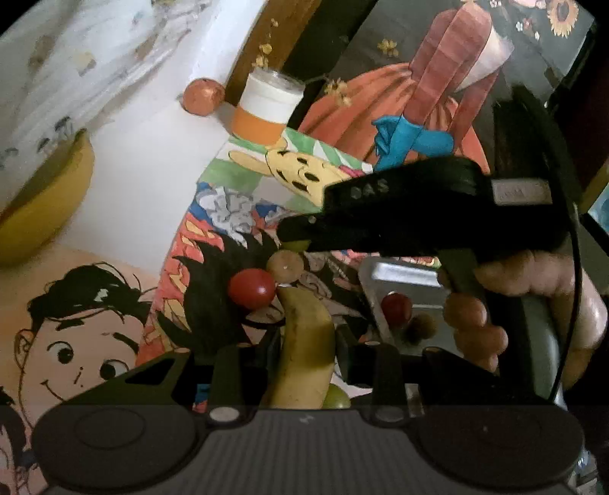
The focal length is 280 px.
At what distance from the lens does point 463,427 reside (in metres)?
0.05

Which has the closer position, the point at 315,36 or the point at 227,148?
the point at 227,148

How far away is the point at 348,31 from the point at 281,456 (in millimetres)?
728

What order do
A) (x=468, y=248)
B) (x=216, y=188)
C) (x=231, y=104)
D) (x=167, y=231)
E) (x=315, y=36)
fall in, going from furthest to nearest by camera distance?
(x=315, y=36), (x=231, y=104), (x=216, y=188), (x=167, y=231), (x=468, y=248)

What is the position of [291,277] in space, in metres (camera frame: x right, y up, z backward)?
(-0.012, -0.010, -0.211)

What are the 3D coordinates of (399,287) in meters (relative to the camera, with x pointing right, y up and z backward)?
(0.100, -0.026, -0.295)

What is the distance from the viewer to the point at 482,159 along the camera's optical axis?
70.6 cm

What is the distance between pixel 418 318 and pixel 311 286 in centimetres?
10.6

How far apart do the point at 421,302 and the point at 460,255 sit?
156mm

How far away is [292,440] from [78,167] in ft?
0.75

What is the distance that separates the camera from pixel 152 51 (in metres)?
0.18

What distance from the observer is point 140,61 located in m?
0.17

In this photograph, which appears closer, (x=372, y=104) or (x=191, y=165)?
(x=191, y=165)

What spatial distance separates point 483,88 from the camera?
55.0 centimetres

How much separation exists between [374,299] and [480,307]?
0.12m

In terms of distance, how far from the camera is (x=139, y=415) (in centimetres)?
5.2

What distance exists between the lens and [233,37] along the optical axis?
0.34m

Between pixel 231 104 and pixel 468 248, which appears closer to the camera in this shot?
pixel 468 248

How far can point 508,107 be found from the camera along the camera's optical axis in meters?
0.11

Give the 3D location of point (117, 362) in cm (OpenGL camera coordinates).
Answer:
(-10.2, -5.3, -12.0)

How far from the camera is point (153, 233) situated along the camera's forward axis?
0.19 m

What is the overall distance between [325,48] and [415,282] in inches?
22.31

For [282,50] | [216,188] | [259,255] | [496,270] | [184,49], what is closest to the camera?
[496,270]
